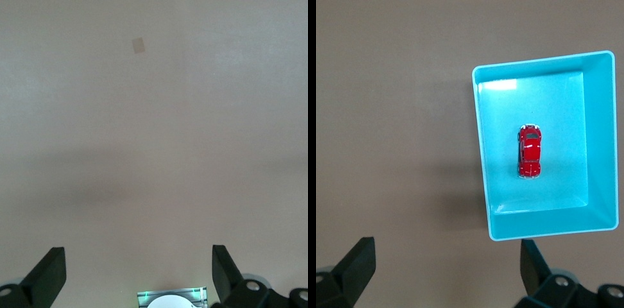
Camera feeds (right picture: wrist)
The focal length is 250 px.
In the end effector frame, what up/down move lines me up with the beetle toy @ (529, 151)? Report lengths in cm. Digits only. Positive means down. -2.6
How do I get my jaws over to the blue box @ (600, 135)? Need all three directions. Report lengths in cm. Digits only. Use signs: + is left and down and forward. -27.3, -6.1, +32.0
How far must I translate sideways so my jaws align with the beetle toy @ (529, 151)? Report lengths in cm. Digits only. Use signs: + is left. -14.3
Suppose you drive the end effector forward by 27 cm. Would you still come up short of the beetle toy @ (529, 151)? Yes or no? yes
